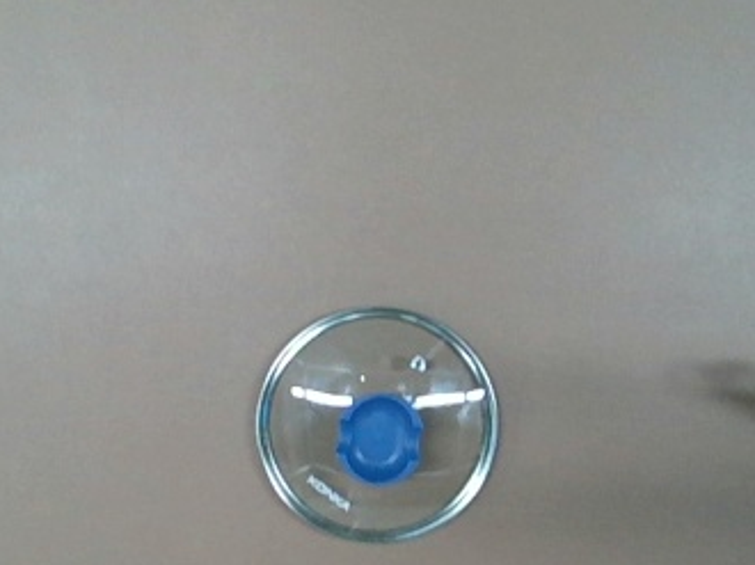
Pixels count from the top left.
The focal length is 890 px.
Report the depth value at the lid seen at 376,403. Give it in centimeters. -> ~58.6 centimeters.
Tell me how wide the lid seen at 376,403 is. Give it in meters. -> ~0.174 meters.
